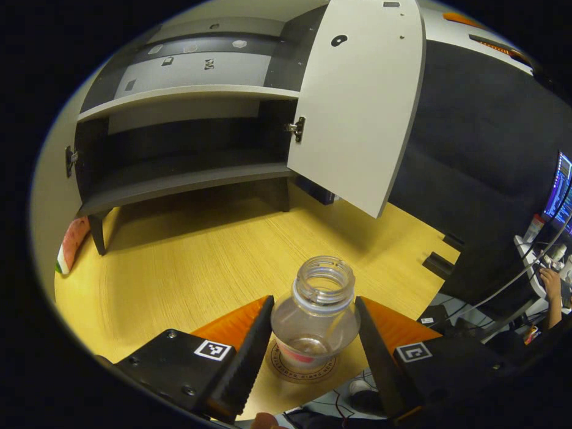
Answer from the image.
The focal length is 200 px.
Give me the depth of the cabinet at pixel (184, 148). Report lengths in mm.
The depth is 484mm.

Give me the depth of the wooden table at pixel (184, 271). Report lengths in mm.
The depth is 303mm.

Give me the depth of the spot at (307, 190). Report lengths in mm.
The depth is 587mm.

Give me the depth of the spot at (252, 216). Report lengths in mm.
The depth is 466mm.

